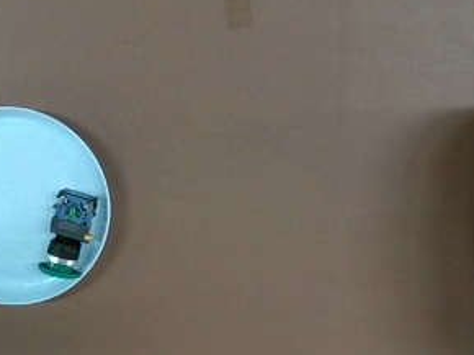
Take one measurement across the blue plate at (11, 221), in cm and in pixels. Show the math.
True size ≈ 18.5 cm
Opposite edges: (11, 107), (11, 305)
Size in pixels = 305 - 107 = 198 px
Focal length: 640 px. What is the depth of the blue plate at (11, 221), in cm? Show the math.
Distance = focal length × true size / size in pixels = 640 × 18.5 / 198 = 59.8 cm
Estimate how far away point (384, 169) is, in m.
0.59
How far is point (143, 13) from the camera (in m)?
0.58
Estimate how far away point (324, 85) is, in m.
0.58
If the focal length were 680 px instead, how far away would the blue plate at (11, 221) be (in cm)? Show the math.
Distance = focal length × true size / size in pixels = 680 × 18.5 / 198 = 63.5 cm
